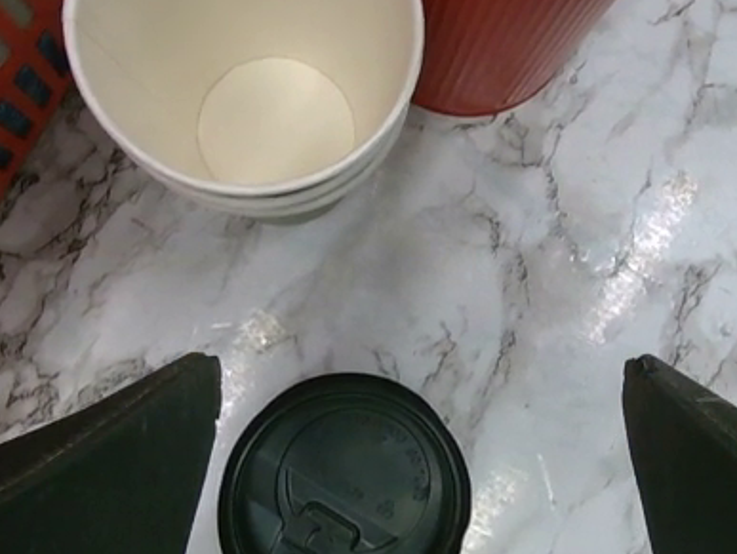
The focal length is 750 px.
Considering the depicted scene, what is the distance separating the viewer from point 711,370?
333mm

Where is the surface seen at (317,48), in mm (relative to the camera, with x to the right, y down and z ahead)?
(-18, -85, 280)

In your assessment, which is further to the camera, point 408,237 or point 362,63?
point 408,237

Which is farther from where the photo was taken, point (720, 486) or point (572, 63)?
point (572, 63)

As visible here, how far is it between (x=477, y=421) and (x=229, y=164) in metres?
0.15

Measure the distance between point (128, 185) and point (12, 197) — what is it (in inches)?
1.84

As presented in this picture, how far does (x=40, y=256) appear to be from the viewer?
1.068 ft

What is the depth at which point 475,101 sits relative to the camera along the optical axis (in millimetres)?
318

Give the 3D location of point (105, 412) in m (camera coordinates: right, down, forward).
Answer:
(-0.039, 0.020, 0.115)

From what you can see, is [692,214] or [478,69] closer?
[478,69]

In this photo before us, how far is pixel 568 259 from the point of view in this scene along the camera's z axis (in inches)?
13.19

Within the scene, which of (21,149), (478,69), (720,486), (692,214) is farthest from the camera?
(692,214)

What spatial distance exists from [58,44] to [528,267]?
209 mm

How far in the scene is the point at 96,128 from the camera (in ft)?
1.09

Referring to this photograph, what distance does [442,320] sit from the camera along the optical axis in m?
0.33

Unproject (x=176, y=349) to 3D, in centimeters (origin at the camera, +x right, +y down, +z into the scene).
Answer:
(-8.0, 3.0, 32.4)

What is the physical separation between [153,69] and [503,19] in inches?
4.39

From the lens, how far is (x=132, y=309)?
1.067 feet

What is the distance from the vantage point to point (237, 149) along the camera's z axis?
0.29 meters

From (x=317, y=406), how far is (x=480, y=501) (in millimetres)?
91

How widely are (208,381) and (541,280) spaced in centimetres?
21.5

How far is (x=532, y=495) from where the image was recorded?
32.5cm

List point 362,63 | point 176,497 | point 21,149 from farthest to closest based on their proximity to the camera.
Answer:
point 21,149, point 362,63, point 176,497
